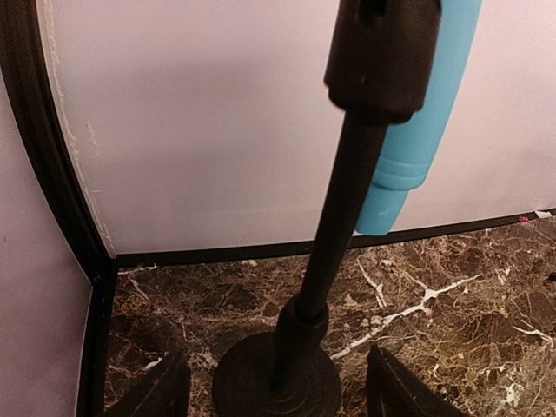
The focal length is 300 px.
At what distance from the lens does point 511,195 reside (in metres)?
0.411

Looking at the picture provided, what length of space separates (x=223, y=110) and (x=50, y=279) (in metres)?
0.234

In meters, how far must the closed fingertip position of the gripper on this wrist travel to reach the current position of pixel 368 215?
0.072

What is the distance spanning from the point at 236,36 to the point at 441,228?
38.1cm

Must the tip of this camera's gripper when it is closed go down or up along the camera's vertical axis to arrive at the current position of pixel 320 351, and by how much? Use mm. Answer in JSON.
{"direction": "down", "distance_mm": 73}

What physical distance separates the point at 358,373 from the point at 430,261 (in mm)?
186

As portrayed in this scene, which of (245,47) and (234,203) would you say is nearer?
(245,47)

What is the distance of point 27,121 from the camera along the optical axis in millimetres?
187

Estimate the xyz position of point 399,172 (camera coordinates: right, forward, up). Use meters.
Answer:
(0.047, 0.101, 0.014)

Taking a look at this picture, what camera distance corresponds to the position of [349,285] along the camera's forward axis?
316 millimetres

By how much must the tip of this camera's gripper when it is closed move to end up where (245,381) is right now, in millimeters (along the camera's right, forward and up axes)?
(-23, 121, -85)

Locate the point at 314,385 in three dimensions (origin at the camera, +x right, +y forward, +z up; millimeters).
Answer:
(36, 215, -144)

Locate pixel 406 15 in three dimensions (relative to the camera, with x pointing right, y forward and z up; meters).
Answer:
(0.026, 0.044, 0.037)

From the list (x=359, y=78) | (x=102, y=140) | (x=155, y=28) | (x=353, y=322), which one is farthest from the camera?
(x=353, y=322)

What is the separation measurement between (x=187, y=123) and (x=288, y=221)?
166mm

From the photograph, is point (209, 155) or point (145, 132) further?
point (209, 155)

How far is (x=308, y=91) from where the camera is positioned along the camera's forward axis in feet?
0.829

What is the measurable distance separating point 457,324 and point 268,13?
36.5 cm

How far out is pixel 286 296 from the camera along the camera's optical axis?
301 millimetres

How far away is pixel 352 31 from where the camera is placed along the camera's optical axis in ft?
0.162

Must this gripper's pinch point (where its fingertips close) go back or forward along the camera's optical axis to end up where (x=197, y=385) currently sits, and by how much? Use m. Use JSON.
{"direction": "forward", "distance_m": 0.130}

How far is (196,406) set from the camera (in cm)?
20.8

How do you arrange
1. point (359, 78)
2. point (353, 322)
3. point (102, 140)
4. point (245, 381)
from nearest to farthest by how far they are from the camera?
point (359, 78), point (245, 381), point (102, 140), point (353, 322)

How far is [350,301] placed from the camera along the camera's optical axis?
0.987 ft

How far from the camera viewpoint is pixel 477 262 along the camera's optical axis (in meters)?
0.348

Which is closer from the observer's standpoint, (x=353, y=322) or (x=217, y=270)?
(x=353, y=322)

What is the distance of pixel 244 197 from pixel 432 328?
0.253 metres
